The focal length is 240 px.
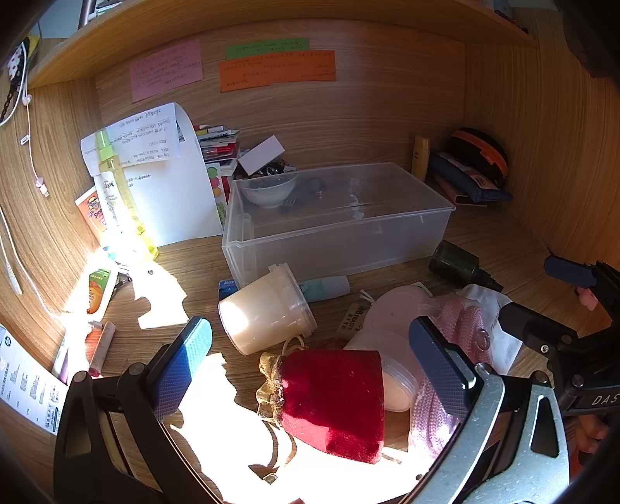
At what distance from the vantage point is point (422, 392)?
11.6 cm

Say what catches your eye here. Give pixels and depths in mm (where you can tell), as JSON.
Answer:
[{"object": "small translucent bowl", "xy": [268, 189], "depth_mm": 347}, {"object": "clear rectangular plastic bin", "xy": [341, 228]}]

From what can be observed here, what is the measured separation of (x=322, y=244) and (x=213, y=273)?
5.88 inches

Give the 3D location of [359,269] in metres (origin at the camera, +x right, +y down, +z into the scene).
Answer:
(0.055, 0.021, 0.265)

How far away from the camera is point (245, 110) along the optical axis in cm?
35.8

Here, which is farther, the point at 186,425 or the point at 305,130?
the point at 305,130

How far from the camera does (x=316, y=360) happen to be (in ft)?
0.44

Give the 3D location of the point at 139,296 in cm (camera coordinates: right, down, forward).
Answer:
(-22.7, 6.1, 25.3)

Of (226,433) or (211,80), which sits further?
(211,80)

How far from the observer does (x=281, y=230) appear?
1.126 ft

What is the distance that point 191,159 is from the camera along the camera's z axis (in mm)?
269

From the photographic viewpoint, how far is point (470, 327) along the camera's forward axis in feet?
0.42

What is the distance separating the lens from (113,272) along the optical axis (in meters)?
0.26

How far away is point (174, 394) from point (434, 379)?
0.10m

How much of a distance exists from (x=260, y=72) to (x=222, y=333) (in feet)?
1.32

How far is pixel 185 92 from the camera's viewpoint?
0.31 m

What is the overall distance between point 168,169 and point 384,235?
11.44 inches

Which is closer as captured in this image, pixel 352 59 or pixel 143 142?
pixel 143 142
